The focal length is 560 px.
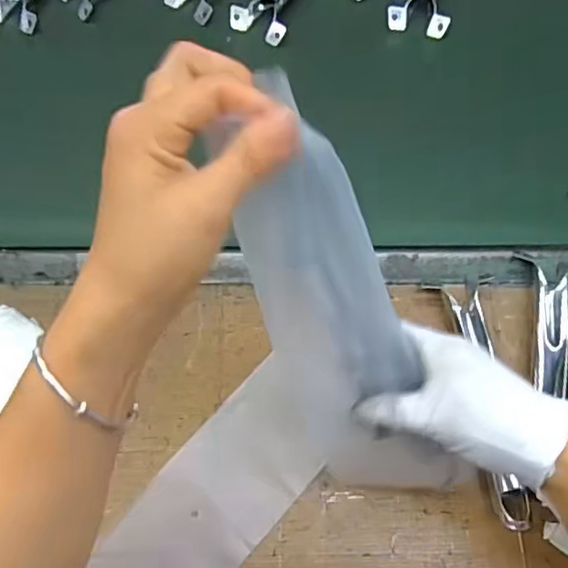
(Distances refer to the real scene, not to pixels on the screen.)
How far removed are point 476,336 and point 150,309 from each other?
0.305 m

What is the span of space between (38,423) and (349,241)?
0.177 metres

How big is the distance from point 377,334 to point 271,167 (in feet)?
0.390

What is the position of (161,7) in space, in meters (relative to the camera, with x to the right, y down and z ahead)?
(-0.130, -0.293, 0.669)

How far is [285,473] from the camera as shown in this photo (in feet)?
1.400

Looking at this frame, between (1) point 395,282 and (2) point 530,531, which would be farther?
(1) point 395,282

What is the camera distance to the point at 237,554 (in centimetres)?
40.1

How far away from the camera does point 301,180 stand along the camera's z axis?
27.7 cm

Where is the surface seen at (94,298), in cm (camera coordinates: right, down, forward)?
(-8.1, 0.8, 24.8)

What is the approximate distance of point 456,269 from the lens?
0.503 meters

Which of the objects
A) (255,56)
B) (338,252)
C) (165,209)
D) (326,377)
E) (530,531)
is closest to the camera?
(165,209)

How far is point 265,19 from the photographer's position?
654mm

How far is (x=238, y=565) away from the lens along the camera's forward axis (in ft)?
1.303

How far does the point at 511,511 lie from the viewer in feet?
1.313

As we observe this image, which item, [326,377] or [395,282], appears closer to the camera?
[326,377]

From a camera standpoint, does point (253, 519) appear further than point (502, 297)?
No

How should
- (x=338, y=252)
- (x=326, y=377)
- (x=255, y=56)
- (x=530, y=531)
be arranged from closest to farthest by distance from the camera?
1. (x=338, y=252)
2. (x=326, y=377)
3. (x=530, y=531)
4. (x=255, y=56)

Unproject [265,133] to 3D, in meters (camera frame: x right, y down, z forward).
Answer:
(-0.007, -0.062, 0.251)

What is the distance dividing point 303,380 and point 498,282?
255 millimetres

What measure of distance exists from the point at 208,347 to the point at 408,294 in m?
0.183

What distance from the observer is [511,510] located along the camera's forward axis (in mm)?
401

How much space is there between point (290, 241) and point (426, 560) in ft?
0.895

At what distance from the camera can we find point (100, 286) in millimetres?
249
